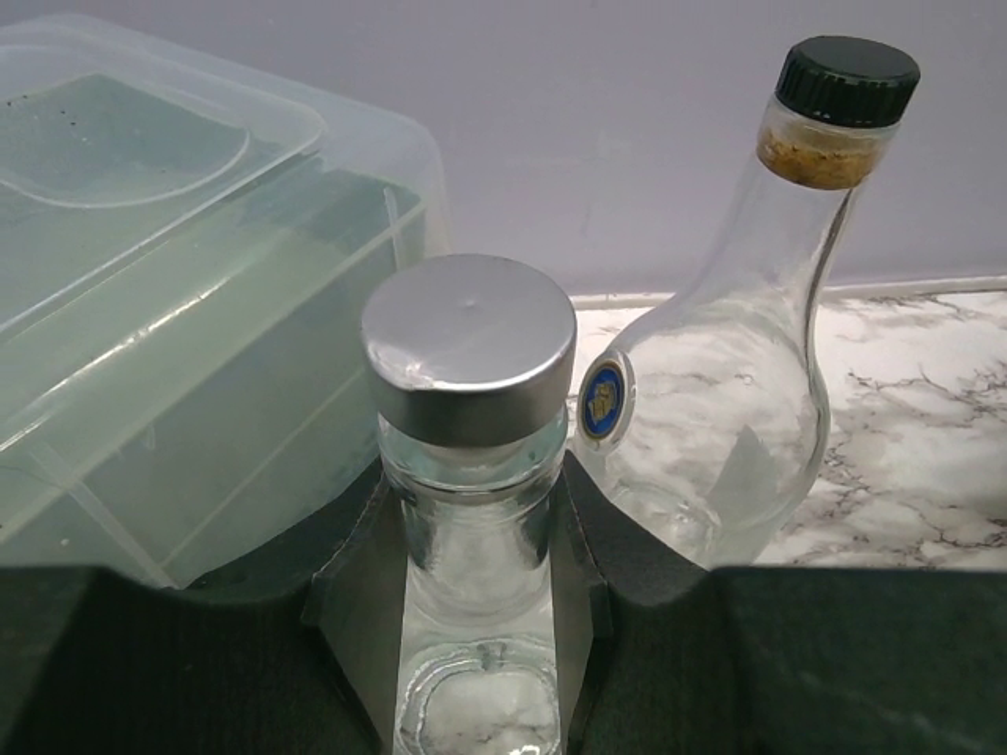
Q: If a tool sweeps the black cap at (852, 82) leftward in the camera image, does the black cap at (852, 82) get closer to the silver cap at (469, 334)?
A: yes
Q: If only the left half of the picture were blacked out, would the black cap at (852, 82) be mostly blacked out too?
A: no
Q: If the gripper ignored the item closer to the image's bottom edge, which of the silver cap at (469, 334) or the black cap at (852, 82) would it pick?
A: the black cap
